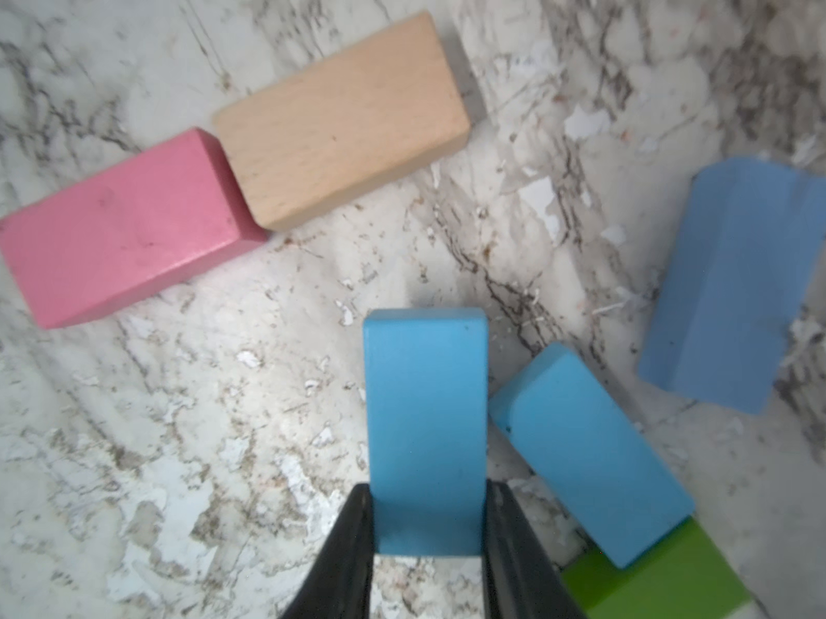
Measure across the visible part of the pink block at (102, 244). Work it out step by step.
Physical size ≈ 6.2 cm
Edges: (18, 285), (236, 182)
Apparent size = √((236 − 18)² + (285 − 182)²) = 241 px
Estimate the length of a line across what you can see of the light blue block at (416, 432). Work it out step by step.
Physical size ≈ 2.8 cm
Edges: (368, 432), (486, 432)
Apparent size = 486 − 368 = 118 px
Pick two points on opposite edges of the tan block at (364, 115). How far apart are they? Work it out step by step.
Physical size ≈ 5.9 cm
Edges: (235, 176), (452, 75)
Apparent size = √((452 − 235)² + (176 − 75)²) = 239 px
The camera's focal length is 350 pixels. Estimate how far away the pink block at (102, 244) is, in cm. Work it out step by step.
Depth = focal length × physical size / apparent size = 350 × 6.2 / 241 = 9.0 cm
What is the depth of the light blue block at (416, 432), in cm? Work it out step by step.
Depth = focal length × physical size / apparent size = 350 × 2.8 / 118 = 8.3 cm
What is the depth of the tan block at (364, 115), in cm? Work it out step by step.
Depth = focal length × physical size / apparent size = 350 × 5.9 / 239 = 8.6 cm
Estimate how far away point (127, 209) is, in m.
0.09
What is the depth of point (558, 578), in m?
0.07
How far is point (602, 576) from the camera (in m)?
0.11
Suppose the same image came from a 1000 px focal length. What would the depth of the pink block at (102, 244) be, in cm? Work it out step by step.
Depth = focal length × physical size / apparent size = 1000 × 6.2 / 241 = 25.7 cm
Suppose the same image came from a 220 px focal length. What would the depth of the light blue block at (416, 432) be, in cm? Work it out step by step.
Depth = focal length × physical size / apparent size = 220 × 2.8 / 118 = 5.2 cm
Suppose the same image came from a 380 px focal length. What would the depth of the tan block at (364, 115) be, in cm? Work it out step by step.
Depth = focal length × physical size / apparent size = 380 × 5.9 / 239 = 9.4 cm
